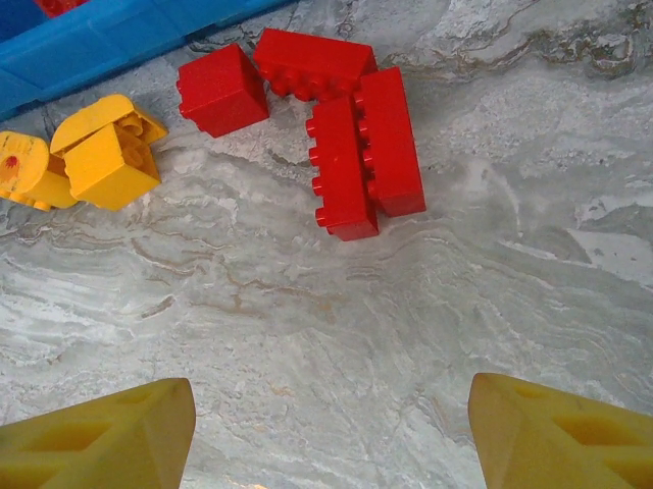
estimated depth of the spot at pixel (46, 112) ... 30.0 centimeters.
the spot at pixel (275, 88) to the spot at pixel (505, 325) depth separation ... 4.9 centimeters.
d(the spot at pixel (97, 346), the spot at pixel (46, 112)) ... 18.8 centimeters.
